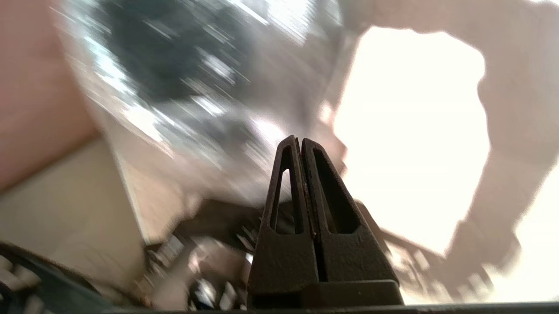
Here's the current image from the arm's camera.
Q1. Measure the spot at column 464, row 268 to the spot at column 130, row 254, straight line. (Unit: meters) Tell me briefly.
A1. I'd say 1.105 m.

Q2. In three-dimensional space, how far apart are the spot at column 522, row 226 and the spot at column 528, row 119, in meters? Tell me briefly.
A2. Estimated: 0.229 m.

Q3. Of the spot at column 239, row 230 and the spot at column 464, row 268, which has the smaller depth? Tell me briefly.
A3. The spot at column 239, row 230 is the nearer one.

Q4. Under 1.8 m from the camera, the spot at column 130, row 254? Answer yes or no.
A4. yes

Q5. which of the spot at column 522, row 226 and the spot at column 490, row 275 does the camera see from farther away
Tell me briefly.
A5. Farther: the spot at column 490, row 275

Q6. What's the as-the-crow-flies distance from the spot at column 239, row 230 to the spot at column 457, row 148, in meters? Tell me briefly.
A6. roughly 0.393 m

